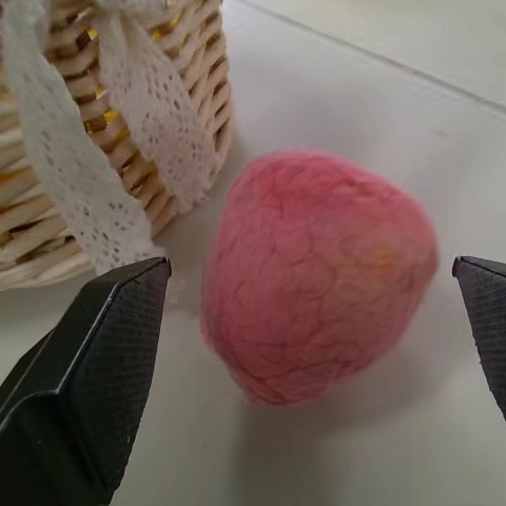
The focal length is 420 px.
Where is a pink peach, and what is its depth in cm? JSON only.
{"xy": [316, 274], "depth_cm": 8.5}
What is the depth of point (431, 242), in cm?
9.1
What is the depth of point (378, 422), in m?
0.11
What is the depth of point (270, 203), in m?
0.09
